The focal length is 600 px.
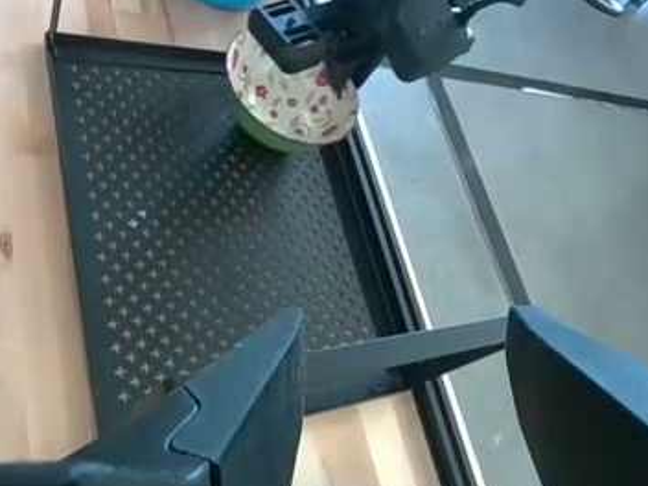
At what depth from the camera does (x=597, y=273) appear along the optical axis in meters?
2.060

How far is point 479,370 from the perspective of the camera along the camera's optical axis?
5.282 feet

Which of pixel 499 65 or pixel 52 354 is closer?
pixel 52 354

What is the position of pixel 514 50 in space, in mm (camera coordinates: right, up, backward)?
(810, 817, -2488)

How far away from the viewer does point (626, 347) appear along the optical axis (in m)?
1.956

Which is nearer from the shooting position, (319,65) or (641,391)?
(641,391)

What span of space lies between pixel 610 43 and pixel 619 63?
14.1 cm

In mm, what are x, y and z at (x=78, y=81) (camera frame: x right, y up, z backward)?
(-186, 122, -466)

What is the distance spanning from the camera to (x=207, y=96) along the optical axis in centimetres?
51.6

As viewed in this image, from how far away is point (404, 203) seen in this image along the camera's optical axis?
1.764 m

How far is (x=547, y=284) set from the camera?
75.22 inches

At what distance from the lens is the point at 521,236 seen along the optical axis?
196.4cm

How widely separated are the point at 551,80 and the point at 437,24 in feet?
7.792

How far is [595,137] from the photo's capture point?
248.1cm

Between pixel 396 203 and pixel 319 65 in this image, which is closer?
pixel 319 65

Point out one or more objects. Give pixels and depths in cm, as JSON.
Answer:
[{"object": "green mini bowl", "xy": [260, 127], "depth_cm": 46.4}]

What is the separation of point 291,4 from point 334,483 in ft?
1.109

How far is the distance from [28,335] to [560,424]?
1.195 ft
